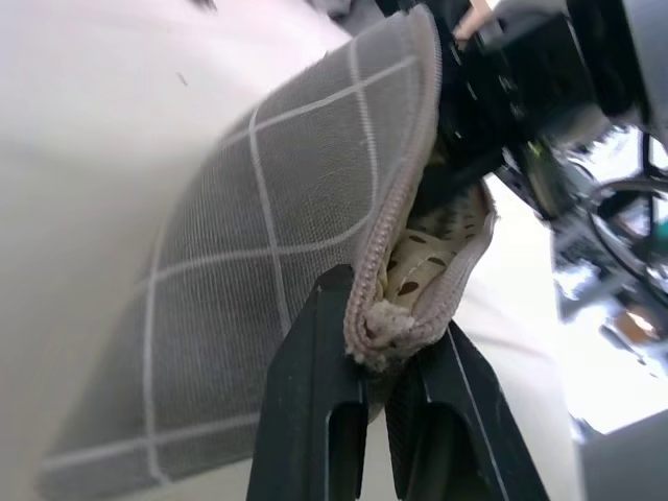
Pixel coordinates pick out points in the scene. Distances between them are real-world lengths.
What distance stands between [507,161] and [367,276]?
11.2 cm

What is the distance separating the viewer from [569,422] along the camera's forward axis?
309 mm

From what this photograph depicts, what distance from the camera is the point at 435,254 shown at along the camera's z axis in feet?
0.297

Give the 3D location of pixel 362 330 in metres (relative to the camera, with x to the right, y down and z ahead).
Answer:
(0.004, 0.012, 0.062)

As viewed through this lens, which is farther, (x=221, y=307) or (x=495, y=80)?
(x=495, y=80)

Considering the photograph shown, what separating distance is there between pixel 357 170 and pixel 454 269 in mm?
44

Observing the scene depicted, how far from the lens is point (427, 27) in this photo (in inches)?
4.68

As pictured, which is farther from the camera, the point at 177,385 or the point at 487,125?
the point at 487,125

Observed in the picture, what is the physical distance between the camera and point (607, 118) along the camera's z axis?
0.150m

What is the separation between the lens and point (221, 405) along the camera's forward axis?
9.3 centimetres

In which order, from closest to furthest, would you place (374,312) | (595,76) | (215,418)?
(374,312), (215,418), (595,76)

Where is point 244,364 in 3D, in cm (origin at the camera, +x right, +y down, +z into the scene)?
(-2.1, 2.7, 9.7)

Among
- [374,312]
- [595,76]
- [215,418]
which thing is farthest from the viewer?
[595,76]

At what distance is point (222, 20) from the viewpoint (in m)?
0.405

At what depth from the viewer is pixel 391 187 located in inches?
3.46

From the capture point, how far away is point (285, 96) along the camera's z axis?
13.8 centimetres

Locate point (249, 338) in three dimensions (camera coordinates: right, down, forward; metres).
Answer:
(-0.021, 0.021, 0.101)

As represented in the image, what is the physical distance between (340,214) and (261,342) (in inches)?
1.54

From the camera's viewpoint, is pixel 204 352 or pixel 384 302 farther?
pixel 204 352

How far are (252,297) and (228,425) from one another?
31mm

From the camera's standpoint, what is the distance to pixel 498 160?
0.152 meters

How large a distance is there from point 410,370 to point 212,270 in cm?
6.7
